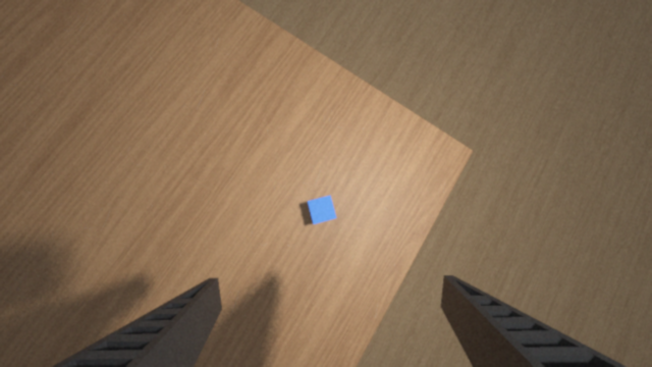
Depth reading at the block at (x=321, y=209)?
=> 12.9 in
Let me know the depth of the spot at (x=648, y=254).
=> 49.3 in
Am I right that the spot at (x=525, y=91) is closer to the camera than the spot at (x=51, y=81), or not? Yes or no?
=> no
